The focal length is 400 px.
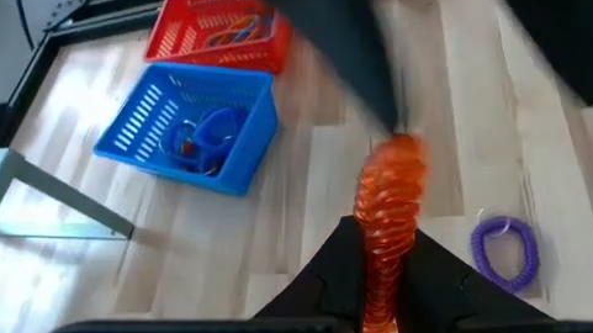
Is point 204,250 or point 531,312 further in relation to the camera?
point 204,250

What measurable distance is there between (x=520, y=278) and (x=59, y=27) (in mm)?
670

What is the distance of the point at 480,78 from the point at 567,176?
0.119 meters

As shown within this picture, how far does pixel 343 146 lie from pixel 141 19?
369mm

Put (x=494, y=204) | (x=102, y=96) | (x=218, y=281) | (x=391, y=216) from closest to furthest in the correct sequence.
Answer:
(x=391, y=216), (x=494, y=204), (x=218, y=281), (x=102, y=96)

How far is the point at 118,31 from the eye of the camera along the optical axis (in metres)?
0.590

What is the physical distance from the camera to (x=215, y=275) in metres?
0.345

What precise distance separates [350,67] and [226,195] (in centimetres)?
31.4

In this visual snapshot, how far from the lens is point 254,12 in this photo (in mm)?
493

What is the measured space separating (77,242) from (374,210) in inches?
16.27

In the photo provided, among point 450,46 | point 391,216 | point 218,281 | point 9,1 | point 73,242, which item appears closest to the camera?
point 391,216

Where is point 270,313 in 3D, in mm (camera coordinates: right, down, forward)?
(-4, 22, 60)

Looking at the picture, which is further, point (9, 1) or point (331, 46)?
point (9, 1)

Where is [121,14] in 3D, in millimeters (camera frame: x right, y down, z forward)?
(-242, -212, 582)

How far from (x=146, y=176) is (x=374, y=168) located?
15.24 inches

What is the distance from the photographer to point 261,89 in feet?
1.238

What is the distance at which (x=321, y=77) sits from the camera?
16.49 inches

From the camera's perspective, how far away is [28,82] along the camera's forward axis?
0.576m

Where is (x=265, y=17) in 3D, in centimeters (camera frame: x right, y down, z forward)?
(-3.6, -17.8, 48.6)

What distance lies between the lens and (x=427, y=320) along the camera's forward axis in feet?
0.234

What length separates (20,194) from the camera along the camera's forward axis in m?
0.485

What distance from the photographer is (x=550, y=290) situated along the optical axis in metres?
0.249

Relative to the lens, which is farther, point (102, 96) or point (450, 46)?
point (102, 96)
